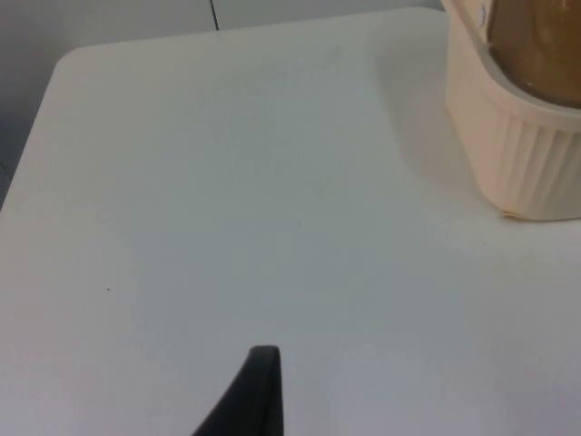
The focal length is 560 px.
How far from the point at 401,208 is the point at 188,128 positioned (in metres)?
0.258

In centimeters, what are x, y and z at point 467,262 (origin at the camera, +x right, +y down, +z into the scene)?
(14.4, 2.8, 46.5)

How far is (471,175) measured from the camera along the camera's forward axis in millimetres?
528

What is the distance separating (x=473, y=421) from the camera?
379mm

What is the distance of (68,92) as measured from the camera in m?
0.688

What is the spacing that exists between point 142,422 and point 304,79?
1.389 ft

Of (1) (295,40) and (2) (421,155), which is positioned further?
(1) (295,40)

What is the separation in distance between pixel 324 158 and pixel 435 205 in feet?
0.406

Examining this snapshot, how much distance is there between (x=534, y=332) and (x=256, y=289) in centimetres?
21.7

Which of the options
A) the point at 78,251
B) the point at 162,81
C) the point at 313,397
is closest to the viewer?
the point at 313,397

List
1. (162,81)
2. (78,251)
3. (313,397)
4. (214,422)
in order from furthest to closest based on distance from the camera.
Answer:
(162,81) > (78,251) > (313,397) > (214,422)

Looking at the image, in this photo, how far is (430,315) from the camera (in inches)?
17.11

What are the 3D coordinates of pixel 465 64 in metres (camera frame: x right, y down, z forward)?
(0.151, -0.145, 0.495)

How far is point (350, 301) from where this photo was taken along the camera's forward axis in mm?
450

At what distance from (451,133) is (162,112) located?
0.323 m

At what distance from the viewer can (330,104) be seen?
0.622 meters

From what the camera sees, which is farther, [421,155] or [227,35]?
[227,35]

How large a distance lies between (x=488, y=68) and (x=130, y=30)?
0.506 m

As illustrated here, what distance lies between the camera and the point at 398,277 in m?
0.461

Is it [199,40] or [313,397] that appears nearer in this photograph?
[313,397]

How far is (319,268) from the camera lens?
1.559 feet

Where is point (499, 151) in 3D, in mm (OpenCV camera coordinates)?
(166, -62, 454)

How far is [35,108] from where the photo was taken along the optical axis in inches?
32.80
